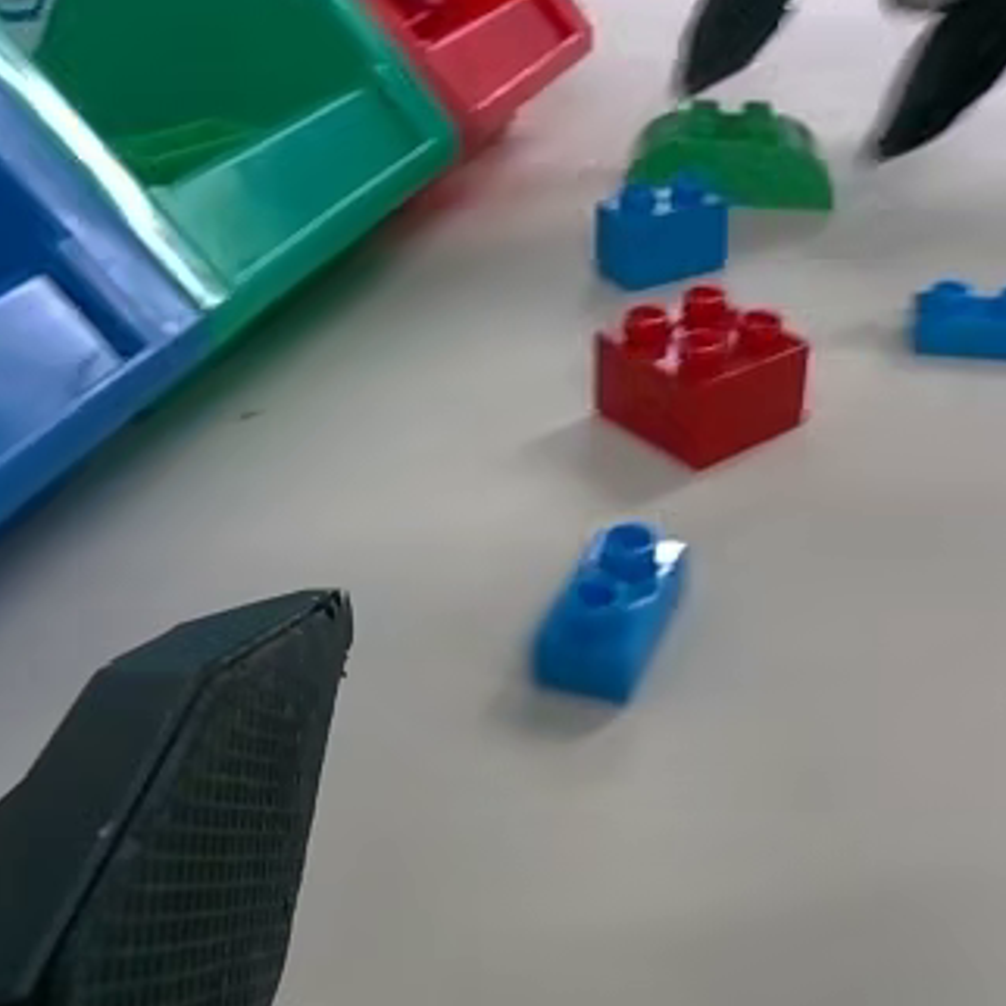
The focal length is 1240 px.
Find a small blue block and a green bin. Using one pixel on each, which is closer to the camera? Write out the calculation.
Small blue block: pixel (598, 638), depth ≈ 18.5 cm
Green bin: pixel (251, 170), depth ≈ 24.9 cm
Compare the depths: 18.5 < 24.9
Closer: small blue block
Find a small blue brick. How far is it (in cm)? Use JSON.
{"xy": [960, 323], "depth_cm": 28.2}
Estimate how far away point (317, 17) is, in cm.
30.1
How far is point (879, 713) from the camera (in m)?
0.186
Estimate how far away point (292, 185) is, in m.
0.257
